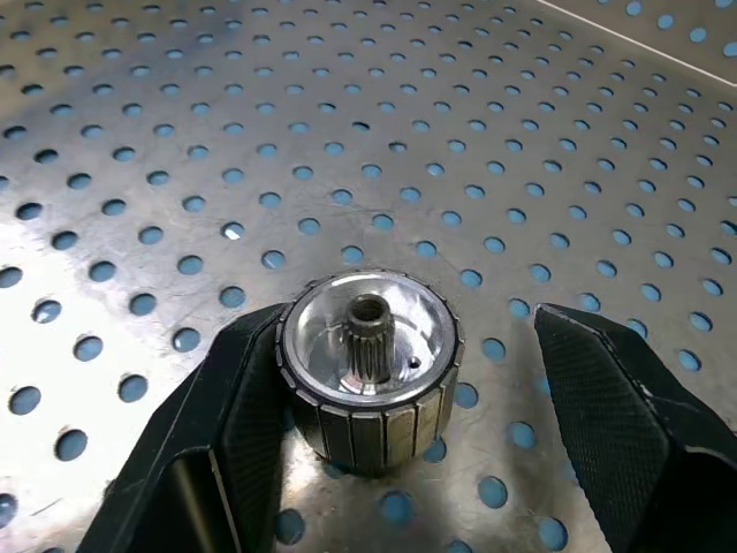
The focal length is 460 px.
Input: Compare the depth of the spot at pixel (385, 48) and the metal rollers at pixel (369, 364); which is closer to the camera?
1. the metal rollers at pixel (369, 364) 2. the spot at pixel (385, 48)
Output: 1. the metal rollers at pixel (369, 364)
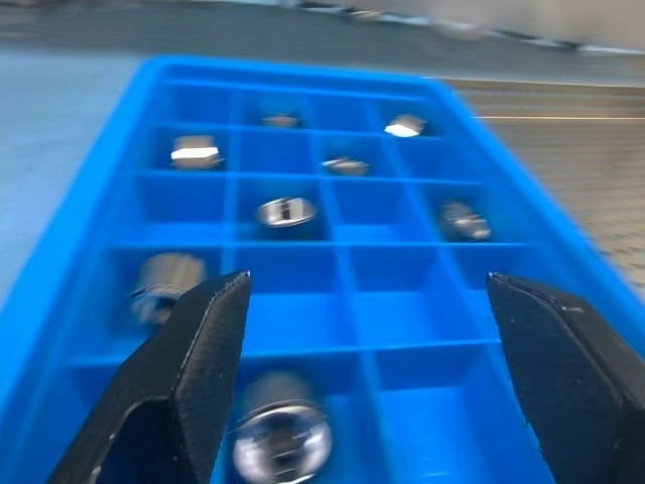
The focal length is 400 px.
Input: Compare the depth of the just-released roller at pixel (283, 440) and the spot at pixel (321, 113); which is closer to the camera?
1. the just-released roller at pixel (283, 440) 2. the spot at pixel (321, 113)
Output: 1. the just-released roller at pixel (283, 440)
